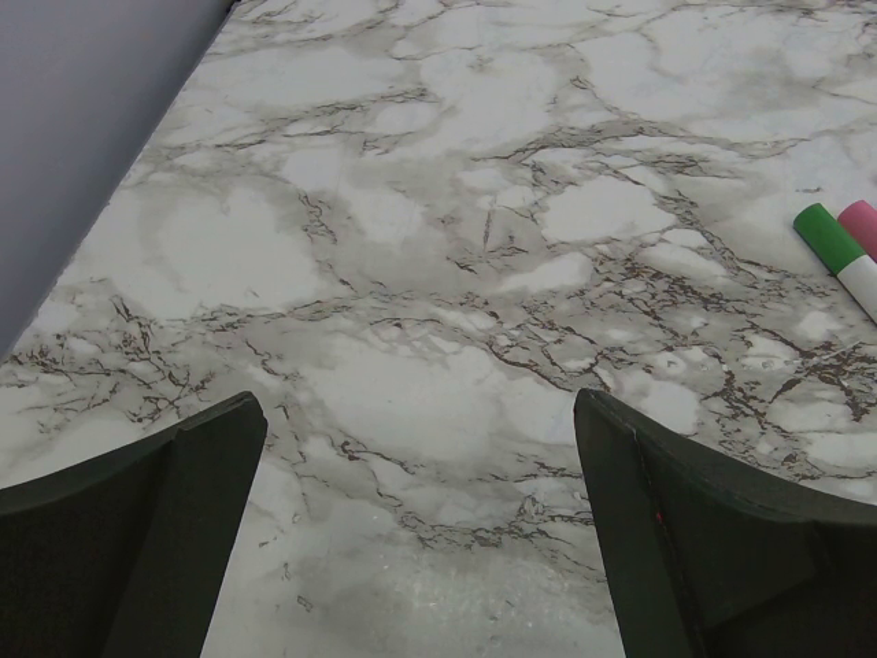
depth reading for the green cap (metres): 0.210
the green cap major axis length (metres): 0.029
